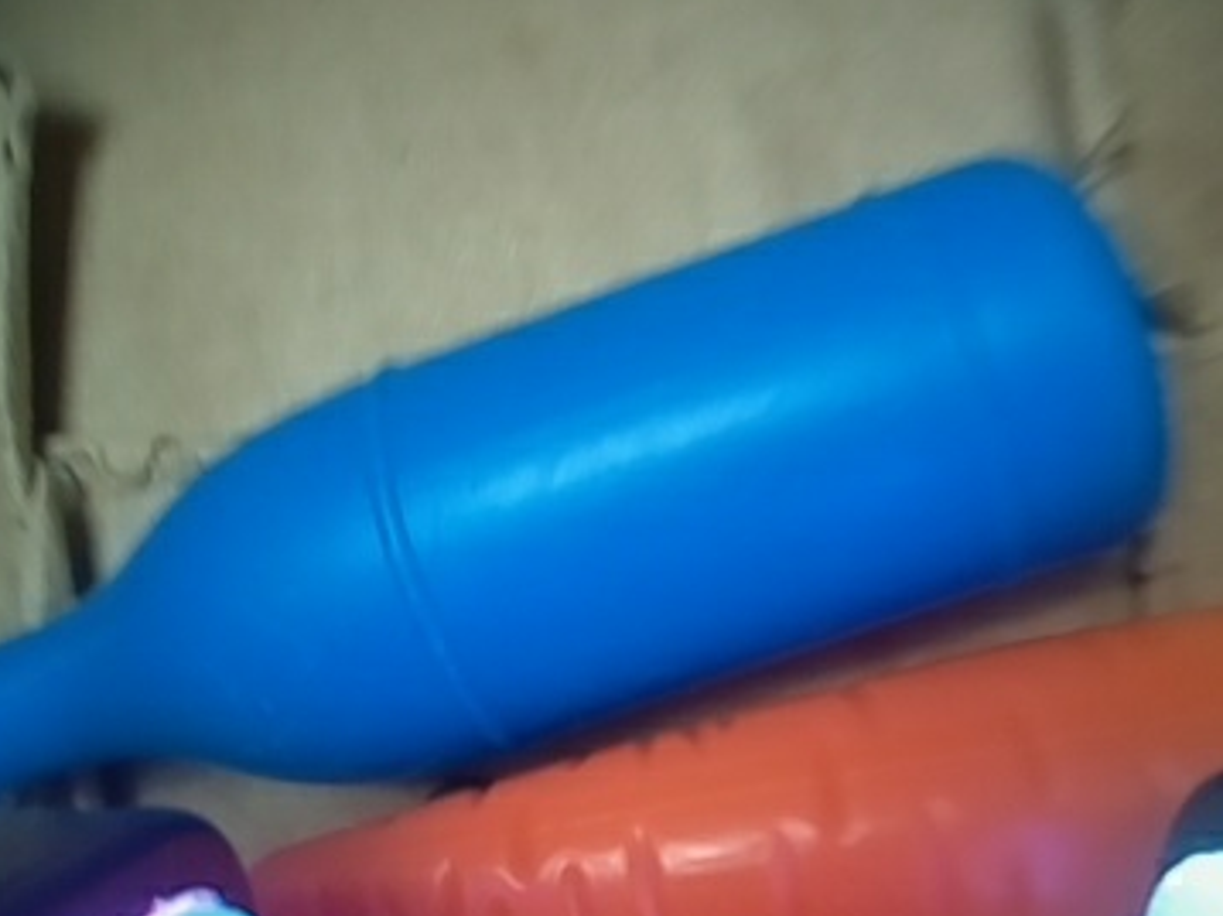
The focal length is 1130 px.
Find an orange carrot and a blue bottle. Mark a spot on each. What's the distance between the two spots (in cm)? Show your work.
Orange carrot: pixel (934, 835), depth ≈ 7.8 cm
Blue bottle: pixel (889, 408), depth ≈ 8.1 cm
Offset across the image ≈ 3.0 cm
Depth offset = 8.1 − 7.8 = 0.3 cm
Distance = √(offset across the image² + depth offset²) = √(3.0² + 0.3²) = 3.0 cm
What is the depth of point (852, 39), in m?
0.114
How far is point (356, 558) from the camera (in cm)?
8.2
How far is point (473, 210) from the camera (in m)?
0.116
